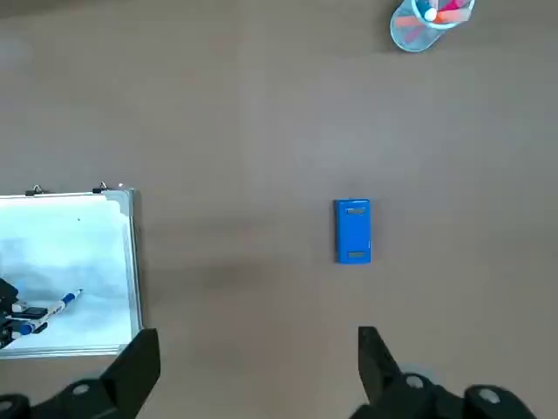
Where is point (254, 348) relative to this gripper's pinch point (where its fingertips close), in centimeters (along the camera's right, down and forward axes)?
(-3.9, 19.5, 45.6)

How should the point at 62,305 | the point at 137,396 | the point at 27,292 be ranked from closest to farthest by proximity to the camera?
the point at 137,396, the point at 62,305, the point at 27,292

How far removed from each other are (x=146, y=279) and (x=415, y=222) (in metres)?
0.484

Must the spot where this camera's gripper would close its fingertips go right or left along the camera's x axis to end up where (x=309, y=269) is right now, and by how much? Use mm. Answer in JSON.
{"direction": "right", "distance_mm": 61}

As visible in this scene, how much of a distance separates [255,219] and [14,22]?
517mm

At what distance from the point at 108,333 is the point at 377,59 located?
669 mm

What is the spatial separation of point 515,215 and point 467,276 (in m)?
0.133

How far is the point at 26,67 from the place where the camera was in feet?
1.861

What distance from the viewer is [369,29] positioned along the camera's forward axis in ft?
1.811

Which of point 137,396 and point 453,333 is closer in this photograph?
point 137,396

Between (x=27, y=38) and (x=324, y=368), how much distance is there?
2.517ft

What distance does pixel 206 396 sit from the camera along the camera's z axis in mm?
623

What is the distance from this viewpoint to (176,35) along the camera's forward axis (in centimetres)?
55.8

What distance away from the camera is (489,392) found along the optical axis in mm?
90

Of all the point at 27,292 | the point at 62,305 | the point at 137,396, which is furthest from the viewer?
the point at 27,292

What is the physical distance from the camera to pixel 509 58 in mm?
553

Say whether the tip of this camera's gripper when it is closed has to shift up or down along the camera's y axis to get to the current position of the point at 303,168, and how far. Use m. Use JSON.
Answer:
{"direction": "up", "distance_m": 0.128}

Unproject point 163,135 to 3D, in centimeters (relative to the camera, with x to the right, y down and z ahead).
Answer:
(-19.9, -12.9, 57.5)

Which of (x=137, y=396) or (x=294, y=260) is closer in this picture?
(x=137, y=396)

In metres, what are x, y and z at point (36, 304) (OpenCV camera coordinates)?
(-0.437, 0.167, 0.600)

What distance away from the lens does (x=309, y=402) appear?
24.42 inches

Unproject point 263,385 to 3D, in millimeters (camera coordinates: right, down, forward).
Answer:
(-30, 321, 618)

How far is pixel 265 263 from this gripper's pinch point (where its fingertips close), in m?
0.441

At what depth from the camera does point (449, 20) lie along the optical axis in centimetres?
46.2

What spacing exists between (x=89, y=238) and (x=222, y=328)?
0.927ft

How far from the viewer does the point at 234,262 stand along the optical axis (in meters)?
0.596

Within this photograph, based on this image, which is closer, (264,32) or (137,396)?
(137,396)
